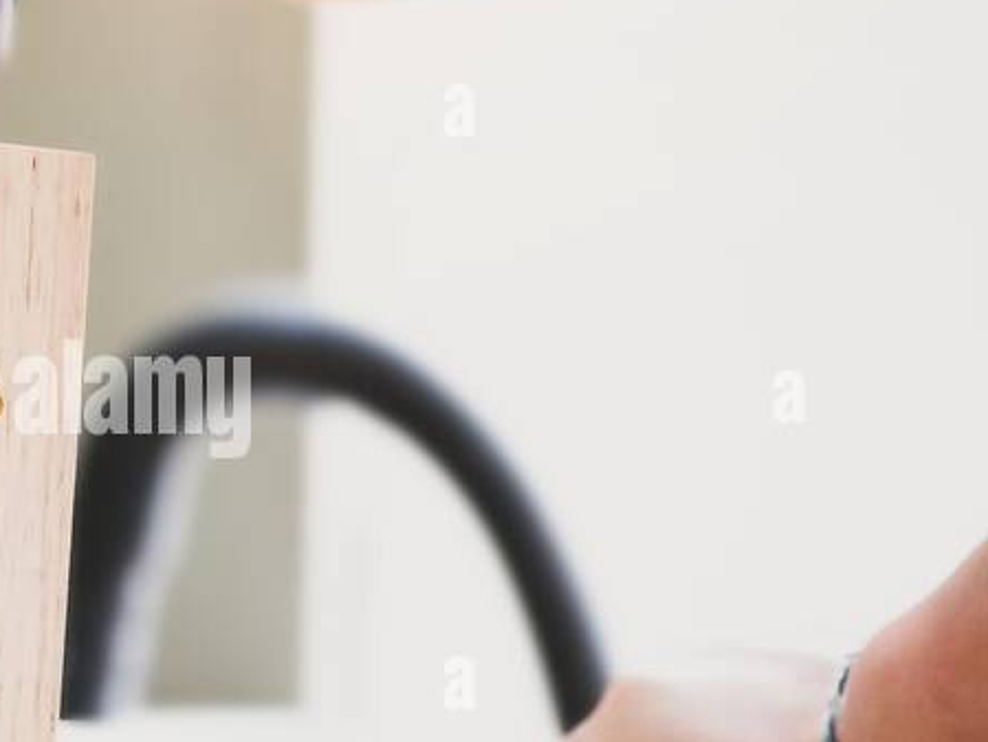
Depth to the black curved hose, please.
Around 1.63 meters.

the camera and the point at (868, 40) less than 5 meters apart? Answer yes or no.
Yes.

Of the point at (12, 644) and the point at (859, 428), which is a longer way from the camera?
The point at (859, 428).

